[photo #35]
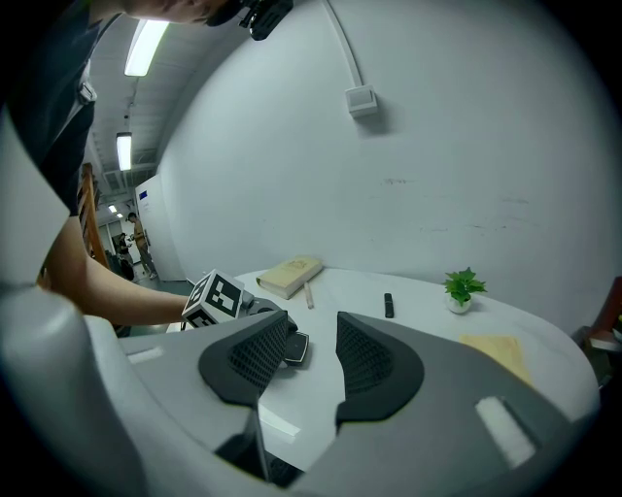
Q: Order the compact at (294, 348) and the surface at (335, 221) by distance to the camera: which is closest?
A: compact at (294, 348)
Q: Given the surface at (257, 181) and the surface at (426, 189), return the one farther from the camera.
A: surface at (257, 181)
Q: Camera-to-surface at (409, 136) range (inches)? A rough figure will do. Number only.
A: 13
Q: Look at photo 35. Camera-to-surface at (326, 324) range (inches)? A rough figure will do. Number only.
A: 13
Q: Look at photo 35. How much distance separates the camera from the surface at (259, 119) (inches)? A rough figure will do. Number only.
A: 21
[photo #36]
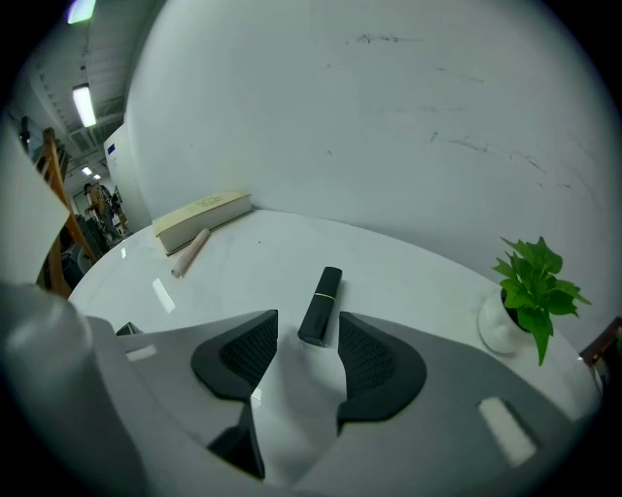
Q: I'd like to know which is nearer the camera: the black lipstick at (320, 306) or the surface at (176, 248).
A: black lipstick at (320, 306)
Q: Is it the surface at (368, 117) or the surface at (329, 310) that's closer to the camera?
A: surface at (329, 310)
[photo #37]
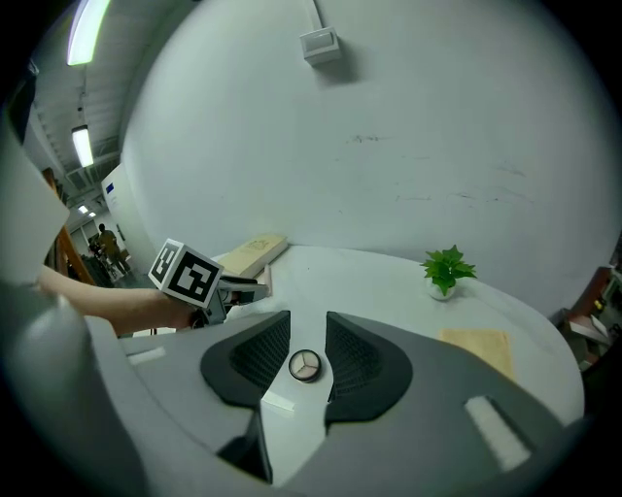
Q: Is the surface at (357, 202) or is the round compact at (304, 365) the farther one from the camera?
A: surface at (357, 202)
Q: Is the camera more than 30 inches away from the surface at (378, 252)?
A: No
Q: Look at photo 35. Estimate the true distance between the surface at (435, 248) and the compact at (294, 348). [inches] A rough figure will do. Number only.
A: 19
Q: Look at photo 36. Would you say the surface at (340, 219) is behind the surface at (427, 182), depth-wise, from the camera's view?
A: Yes
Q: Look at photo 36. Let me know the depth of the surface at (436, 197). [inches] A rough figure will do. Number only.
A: 7
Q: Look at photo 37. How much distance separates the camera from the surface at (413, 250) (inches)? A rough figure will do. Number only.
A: 15
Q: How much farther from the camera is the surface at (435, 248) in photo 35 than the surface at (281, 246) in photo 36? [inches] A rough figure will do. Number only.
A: 7
